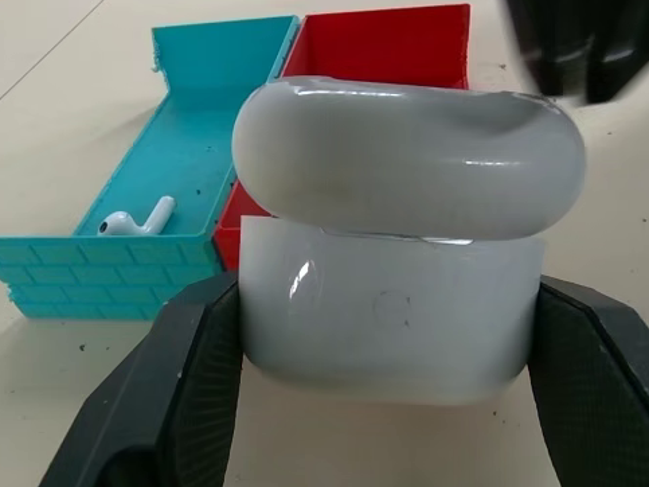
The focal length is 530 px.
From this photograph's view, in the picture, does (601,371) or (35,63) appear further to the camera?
(35,63)

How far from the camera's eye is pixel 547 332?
0.083 m

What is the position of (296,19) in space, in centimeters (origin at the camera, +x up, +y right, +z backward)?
(11.0, -1.4, -26.3)

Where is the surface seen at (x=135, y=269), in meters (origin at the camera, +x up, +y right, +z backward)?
(-0.008, -0.057, -0.162)

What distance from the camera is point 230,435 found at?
0.270ft

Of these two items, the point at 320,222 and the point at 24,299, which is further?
the point at 24,299

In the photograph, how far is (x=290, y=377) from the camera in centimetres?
8.6

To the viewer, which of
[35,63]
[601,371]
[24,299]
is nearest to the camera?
[601,371]

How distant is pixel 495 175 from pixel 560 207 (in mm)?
11

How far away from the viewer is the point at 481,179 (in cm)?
7.3

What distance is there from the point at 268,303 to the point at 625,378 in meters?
0.051

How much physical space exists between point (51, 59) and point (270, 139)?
15.05 inches

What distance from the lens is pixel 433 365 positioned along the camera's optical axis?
8.1 cm

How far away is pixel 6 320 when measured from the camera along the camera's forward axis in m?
0.187

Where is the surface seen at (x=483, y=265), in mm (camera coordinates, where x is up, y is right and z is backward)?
(-3, 24, -79)

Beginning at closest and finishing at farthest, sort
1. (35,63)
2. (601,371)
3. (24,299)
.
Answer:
(601,371) < (24,299) < (35,63)

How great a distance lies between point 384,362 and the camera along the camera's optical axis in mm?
81

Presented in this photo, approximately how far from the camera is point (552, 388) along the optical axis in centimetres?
8.2

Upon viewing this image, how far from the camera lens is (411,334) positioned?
0.081 meters

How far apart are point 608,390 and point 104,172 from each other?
0.801 feet

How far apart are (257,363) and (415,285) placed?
0.096 feet

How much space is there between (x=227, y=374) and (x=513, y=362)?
0.045 meters

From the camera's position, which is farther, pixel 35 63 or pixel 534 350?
pixel 35 63
